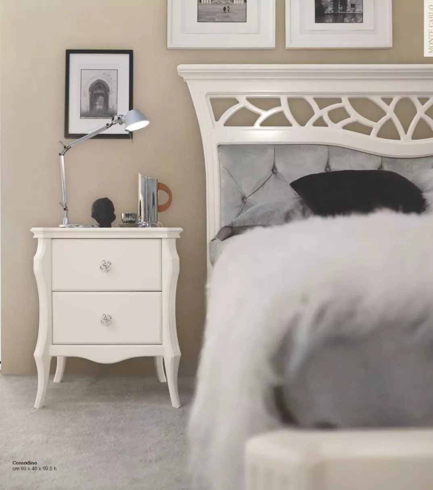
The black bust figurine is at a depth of 9.5 ft.
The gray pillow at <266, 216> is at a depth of 8.8 ft.
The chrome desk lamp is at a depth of 9.5 ft.
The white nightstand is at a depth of 8.7 ft.
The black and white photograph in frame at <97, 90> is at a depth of 10.4 ft.
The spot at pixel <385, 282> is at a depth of 5.3 ft.
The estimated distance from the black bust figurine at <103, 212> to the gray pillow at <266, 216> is 2.3 ft.
